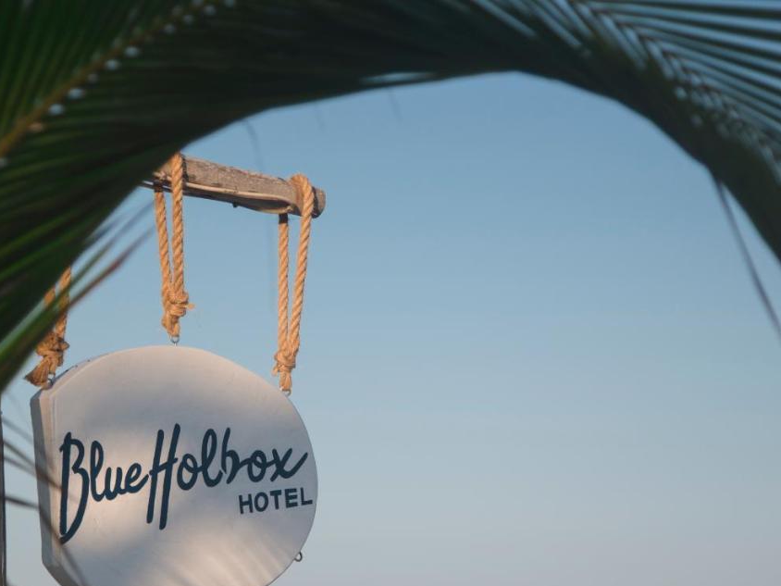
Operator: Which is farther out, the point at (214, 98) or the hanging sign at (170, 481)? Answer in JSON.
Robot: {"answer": "hanging sign at (170, 481)"}
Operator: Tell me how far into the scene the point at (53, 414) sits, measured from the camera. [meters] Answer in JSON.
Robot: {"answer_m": 4.707}
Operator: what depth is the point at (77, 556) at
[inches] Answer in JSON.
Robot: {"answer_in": 183.5}
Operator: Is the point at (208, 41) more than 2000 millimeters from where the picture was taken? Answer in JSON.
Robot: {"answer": true}
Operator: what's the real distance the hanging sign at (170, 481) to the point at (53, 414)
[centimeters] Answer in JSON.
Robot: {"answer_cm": 36.5}
